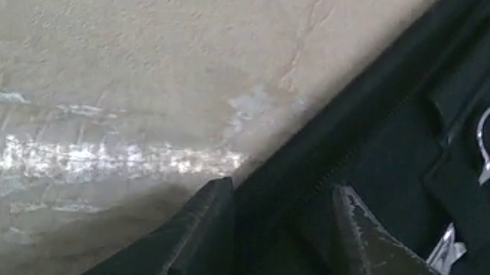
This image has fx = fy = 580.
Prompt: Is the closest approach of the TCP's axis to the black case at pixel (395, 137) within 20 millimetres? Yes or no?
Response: No.

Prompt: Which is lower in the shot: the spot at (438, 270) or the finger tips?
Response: The spot at (438, 270).

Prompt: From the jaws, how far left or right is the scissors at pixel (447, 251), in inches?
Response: Right 2.1 inches.

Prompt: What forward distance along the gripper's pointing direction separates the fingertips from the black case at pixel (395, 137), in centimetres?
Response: Approximately 4.0 centimetres.

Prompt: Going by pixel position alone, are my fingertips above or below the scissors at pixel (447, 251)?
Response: Above.

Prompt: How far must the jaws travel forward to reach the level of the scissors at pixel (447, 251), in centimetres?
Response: Approximately 1.4 centimetres.

